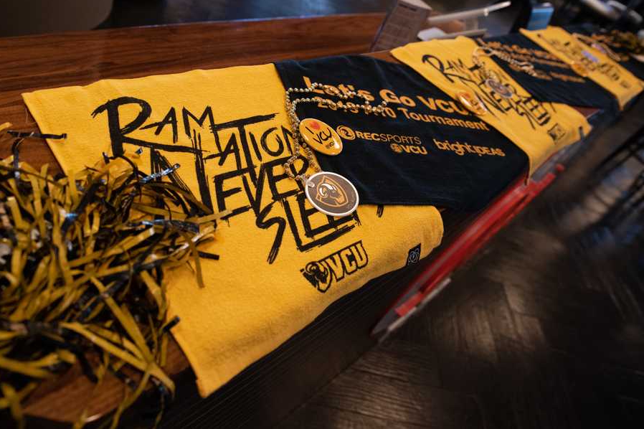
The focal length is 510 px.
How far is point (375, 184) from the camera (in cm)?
59.4
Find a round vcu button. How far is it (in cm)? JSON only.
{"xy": [332, 194], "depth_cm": 56.4}
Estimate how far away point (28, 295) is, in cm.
37.0
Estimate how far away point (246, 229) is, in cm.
49.6
